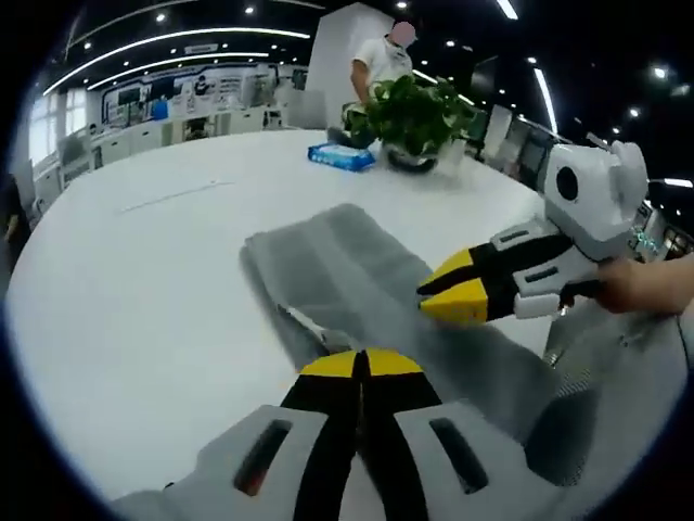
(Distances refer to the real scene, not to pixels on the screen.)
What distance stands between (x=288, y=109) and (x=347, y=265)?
2381 millimetres

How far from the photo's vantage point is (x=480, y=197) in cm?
65.6

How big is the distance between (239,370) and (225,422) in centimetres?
4.5

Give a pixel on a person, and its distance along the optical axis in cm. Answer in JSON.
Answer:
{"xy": [374, 65], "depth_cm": 123.5}

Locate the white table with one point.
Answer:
(141,282)

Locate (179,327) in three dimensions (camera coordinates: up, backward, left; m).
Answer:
(-0.066, -0.153, 0.157)

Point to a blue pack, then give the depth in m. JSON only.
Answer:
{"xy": [338, 157], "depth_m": 0.562}

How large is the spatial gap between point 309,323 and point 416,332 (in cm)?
9.2

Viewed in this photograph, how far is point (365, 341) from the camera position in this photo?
0.570ft

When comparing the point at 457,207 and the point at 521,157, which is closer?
the point at 457,207

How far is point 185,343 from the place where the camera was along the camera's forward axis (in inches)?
5.68

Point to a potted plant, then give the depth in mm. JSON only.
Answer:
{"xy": [408, 114], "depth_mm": 538}

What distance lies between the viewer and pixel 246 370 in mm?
145

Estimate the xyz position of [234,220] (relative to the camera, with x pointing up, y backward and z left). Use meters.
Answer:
(0.048, -0.298, 0.174)

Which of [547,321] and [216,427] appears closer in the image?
[216,427]

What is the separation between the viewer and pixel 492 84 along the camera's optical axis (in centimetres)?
131.9

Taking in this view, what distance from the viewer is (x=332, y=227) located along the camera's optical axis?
282 millimetres

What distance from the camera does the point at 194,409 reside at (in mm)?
105

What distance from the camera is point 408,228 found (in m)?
0.368

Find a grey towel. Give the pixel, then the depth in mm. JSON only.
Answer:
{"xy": [358, 265], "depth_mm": 240}

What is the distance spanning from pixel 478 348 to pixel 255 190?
0.421 metres

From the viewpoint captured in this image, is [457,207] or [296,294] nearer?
[296,294]
